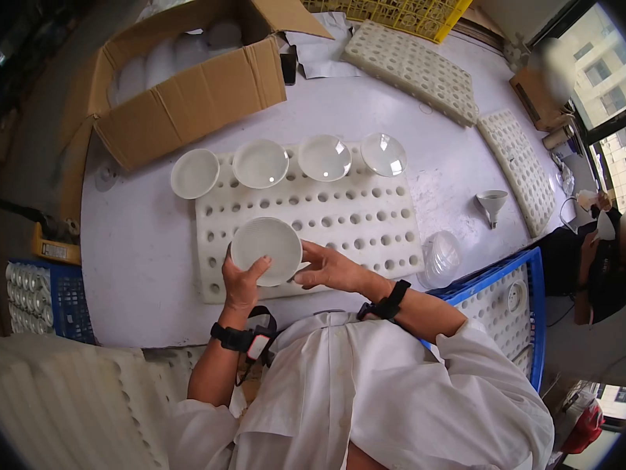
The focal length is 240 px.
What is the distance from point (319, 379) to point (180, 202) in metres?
0.545

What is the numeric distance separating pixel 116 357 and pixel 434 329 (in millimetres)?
604

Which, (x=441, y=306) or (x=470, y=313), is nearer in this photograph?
(x=441, y=306)

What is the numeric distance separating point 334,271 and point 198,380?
0.291 m

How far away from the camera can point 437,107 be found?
0.711 m

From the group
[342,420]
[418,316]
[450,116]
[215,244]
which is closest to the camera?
[342,420]

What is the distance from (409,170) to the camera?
66.2 centimetres

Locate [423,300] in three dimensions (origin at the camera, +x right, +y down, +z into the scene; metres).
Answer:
(0.180, 0.106, 0.353)

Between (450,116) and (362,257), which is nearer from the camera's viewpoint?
(362,257)

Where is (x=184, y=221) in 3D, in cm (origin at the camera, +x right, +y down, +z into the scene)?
(-33.3, -3.4, 56.0)

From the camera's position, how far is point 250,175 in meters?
0.491

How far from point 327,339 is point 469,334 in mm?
211

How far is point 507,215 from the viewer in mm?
692

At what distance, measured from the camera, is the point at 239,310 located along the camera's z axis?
1.183 ft

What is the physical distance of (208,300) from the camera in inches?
20.00

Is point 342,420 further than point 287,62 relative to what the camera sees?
No

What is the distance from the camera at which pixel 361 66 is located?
2.226ft

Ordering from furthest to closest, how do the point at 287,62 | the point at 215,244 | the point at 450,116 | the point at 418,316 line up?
the point at 450,116
the point at 287,62
the point at 215,244
the point at 418,316

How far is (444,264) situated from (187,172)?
710mm

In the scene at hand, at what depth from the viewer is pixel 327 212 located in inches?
22.50

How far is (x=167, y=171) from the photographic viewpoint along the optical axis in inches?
22.50

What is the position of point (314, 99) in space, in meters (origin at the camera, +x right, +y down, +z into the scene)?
(0.006, -0.415, 0.658)

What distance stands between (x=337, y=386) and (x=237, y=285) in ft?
0.692
